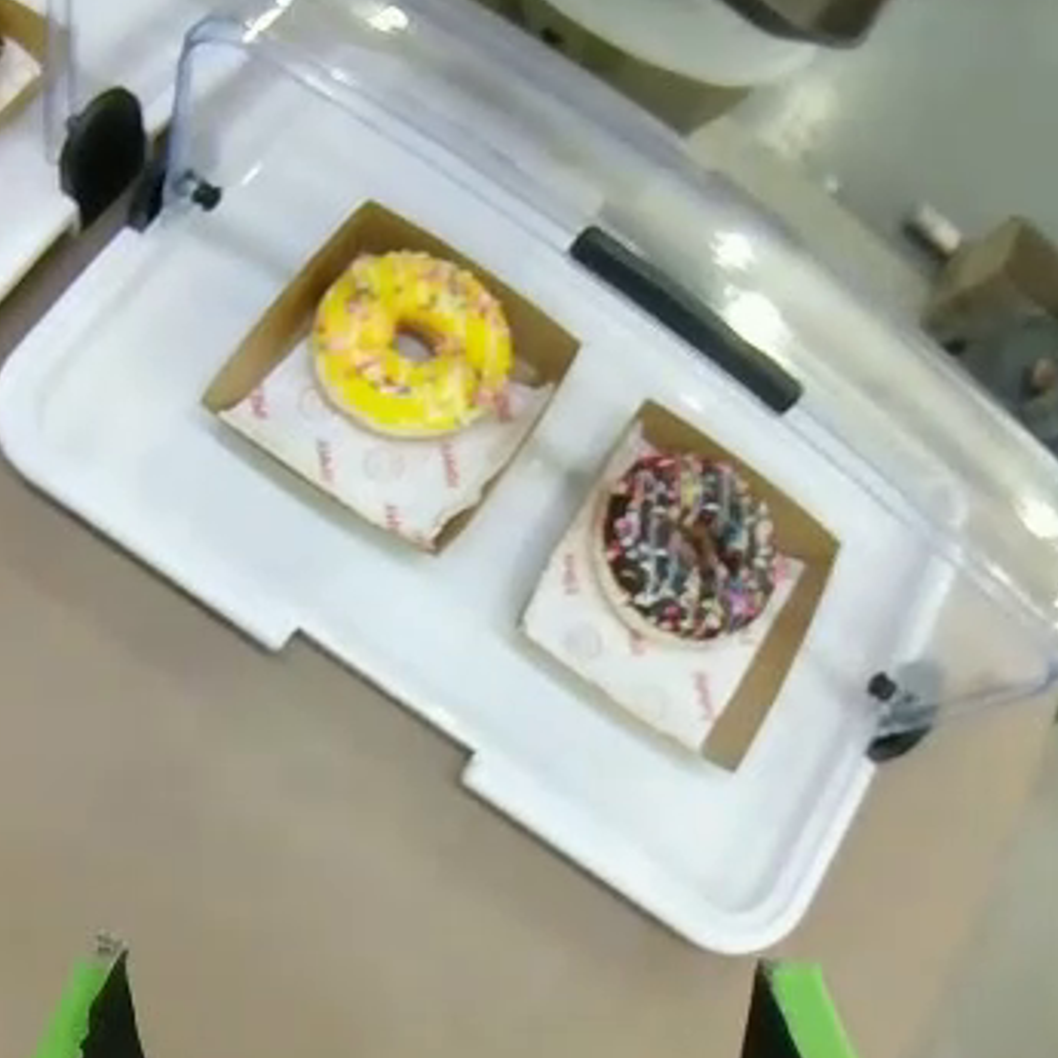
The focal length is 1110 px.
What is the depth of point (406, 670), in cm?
50.7
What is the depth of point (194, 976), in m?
0.476
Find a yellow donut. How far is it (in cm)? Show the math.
Location: (397, 295)
Edge pixels: (314, 345), (510, 345)
Apparent size = 510 - 314 = 196 px
Real size: about 9.3 cm
Depth = focal length * real size / apparent size = 1110 * 9.3 / 196 = 52.7 cm
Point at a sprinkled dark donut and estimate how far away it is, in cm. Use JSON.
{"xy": [682, 532], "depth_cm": 51.9}
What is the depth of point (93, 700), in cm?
48.5
